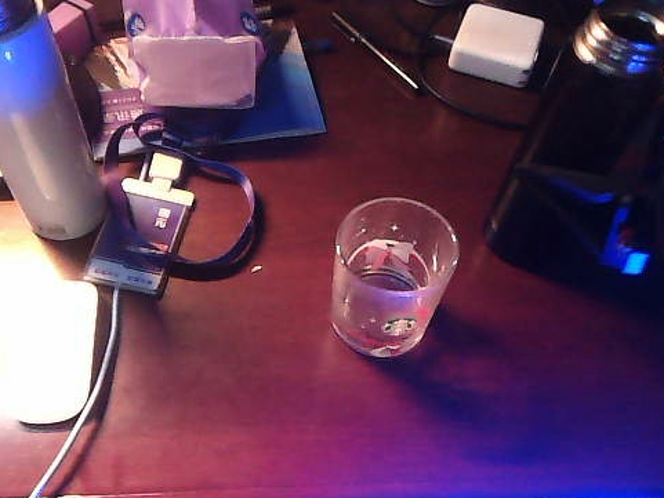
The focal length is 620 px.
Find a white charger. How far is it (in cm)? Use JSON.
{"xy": [494, 42], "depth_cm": 60.7}
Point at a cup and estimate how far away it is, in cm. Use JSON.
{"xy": [395, 275], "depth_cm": 45.6}
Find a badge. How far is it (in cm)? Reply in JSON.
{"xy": [144, 229], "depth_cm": 50.6}
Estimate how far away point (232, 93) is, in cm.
53.5
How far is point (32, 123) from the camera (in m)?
0.41
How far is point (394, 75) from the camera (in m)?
0.62
